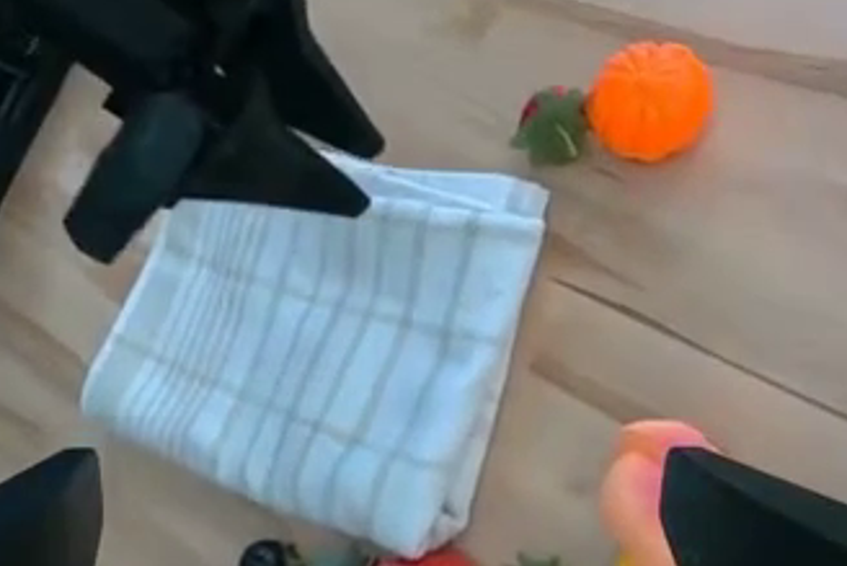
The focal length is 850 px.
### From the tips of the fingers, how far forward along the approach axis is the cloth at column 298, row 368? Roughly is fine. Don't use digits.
Thirty centimetres.

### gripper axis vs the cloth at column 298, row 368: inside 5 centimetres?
No.

